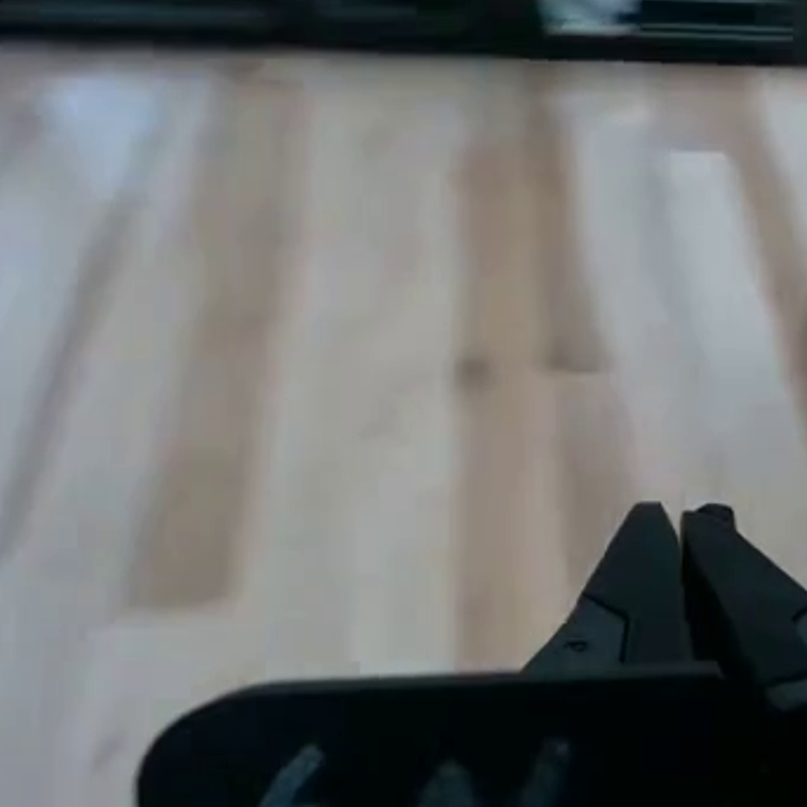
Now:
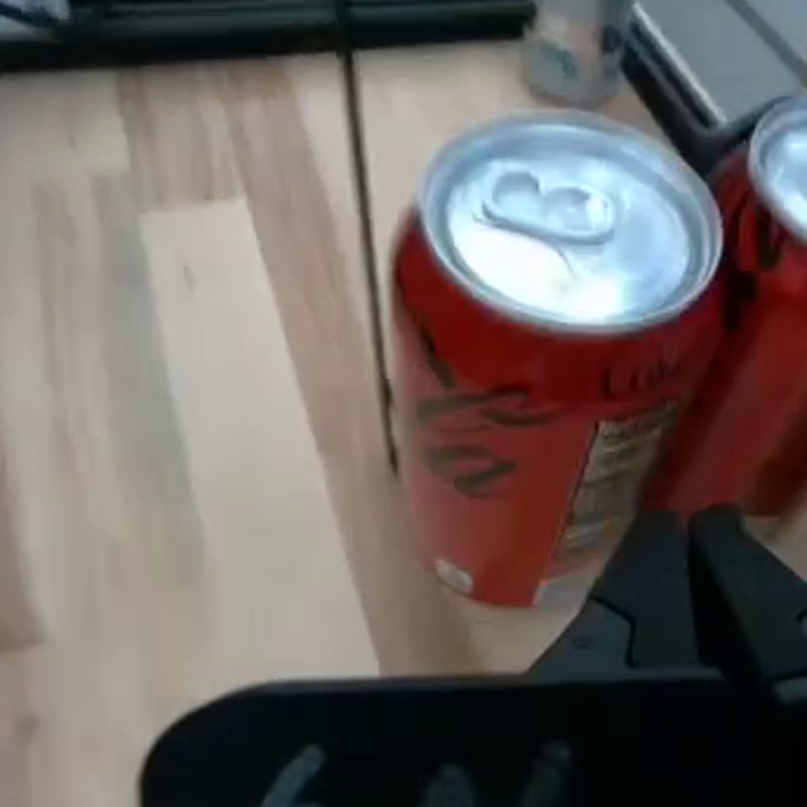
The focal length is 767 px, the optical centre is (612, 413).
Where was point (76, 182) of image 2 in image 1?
[627, 130]
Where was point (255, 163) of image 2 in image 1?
[735, 134]
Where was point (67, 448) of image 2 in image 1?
[632, 279]
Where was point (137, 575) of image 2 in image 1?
[676, 356]
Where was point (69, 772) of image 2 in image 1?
[645, 444]
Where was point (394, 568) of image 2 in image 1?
out of view
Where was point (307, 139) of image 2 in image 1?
[768, 123]
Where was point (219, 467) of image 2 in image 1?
[720, 309]
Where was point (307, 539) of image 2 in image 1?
[774, 361]
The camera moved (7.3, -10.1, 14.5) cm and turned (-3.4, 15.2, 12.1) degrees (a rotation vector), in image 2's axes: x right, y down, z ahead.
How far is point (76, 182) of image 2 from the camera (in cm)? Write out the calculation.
Same point in image 1: (627, 130)
Lens distortion: too large to triangulate
Estimated depth ≈ 33.7 cm
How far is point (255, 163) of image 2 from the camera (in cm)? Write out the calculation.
Same point in image 1: (735, 134)
Lens distortion: small
With the camera's turn undone = (735, 134) rotated by (3.4, -15.2, -12.1) degrees = (464, 82)
Parallax in x = 464 − 255 = 209 px
Pixels from centre = 464 − 612 = -148 px
Depth = (focal length × move right − pixels from centre × move ahead) ÷ parallax = (767 × 7.3 − (-148) × 14.5) ÷ 209 = (5599.1 − (-2146)) ÷ 209 = 7745.1 ÷ 209 = 37.1 cm
